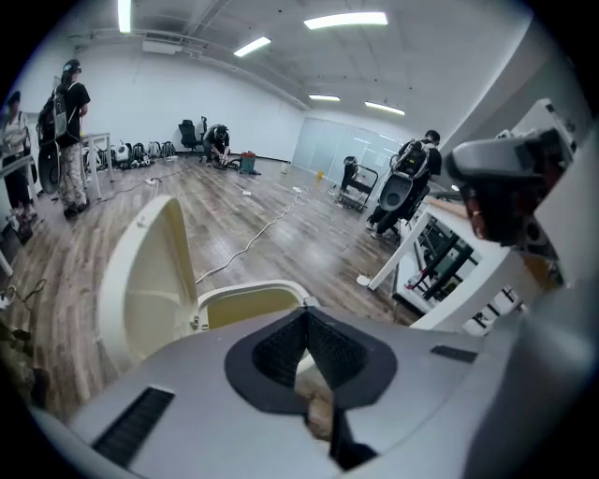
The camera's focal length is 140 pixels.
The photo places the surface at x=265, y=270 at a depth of 2.9 feet.
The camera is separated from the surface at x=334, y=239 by 5.0 feet.
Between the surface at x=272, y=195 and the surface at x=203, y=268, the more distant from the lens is the surface at x=272, y=195.
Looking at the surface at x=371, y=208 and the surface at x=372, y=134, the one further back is the surface at x=372, y=134.
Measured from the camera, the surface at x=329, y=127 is 16.0 feet away.
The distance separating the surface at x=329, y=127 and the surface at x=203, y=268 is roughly 21.2 feet.
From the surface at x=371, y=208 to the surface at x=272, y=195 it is 8.6 feet.
